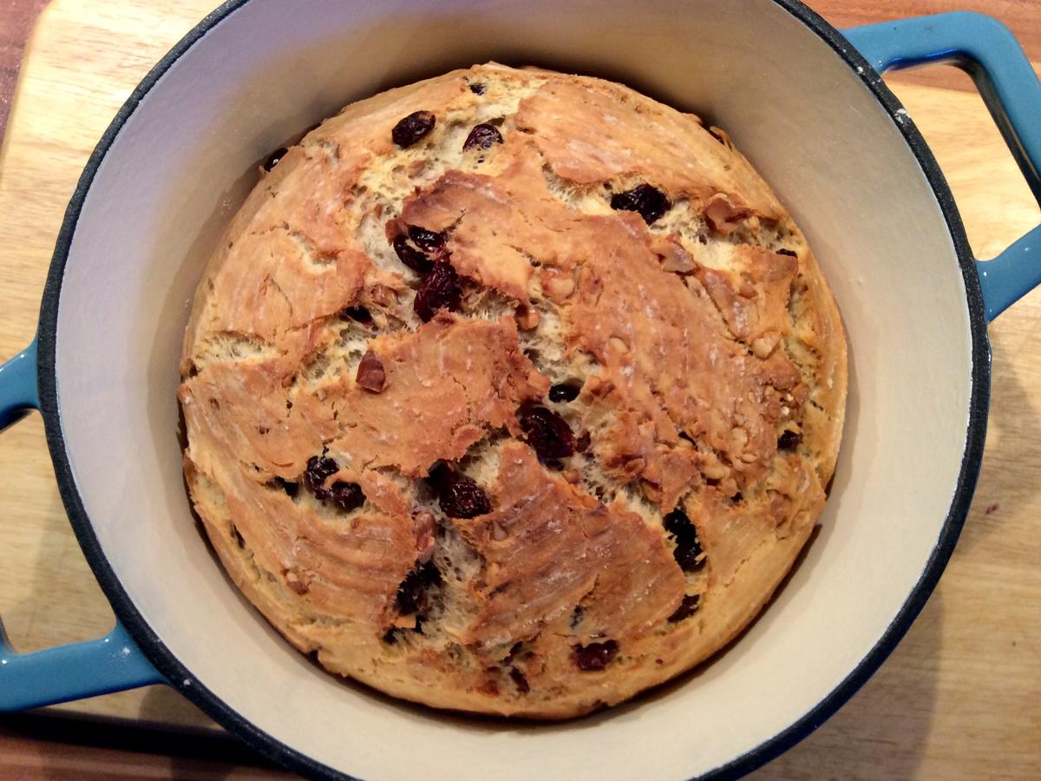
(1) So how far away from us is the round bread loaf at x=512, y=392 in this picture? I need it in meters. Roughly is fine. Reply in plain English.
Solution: The range from the camera to the round bread loaf at x=512, y=392 is 0.37 meters.
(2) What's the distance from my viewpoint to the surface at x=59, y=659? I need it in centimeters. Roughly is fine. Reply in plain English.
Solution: Along the camera's viewing axis, the surface at x=59, y=659 is 36 centimeters out.
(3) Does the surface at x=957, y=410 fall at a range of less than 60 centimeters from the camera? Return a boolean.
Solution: true
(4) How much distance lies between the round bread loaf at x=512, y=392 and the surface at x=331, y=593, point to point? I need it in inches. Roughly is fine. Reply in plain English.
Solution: distance from the round bread loaf at x=512, y=392 to the surface at x=331, y=593 is roughly 3 inches
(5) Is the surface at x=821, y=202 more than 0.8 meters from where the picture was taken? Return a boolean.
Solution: false
